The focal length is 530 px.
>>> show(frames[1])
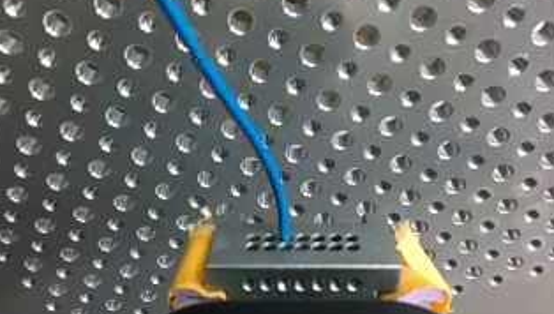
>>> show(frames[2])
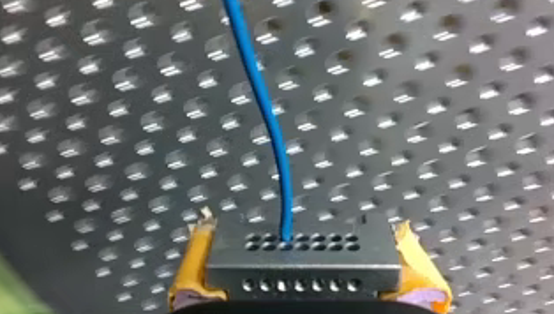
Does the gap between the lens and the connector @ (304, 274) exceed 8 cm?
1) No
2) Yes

2

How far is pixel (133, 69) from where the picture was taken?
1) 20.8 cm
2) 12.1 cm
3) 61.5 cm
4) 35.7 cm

1

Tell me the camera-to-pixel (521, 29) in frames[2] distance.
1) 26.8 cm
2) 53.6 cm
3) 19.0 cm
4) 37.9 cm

3

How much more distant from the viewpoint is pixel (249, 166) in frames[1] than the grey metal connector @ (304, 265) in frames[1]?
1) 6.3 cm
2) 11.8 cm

2

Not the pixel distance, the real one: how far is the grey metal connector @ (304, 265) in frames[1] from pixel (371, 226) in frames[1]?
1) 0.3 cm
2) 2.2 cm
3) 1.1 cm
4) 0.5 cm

2

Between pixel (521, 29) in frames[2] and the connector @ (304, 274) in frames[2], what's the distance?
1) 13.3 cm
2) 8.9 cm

1

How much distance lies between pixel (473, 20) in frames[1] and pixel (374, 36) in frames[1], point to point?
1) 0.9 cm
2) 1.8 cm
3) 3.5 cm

3

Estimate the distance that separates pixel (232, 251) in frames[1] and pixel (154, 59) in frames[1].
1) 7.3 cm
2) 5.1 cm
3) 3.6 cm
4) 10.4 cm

4

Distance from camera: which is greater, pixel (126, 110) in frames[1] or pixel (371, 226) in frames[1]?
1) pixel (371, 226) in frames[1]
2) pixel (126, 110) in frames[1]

2

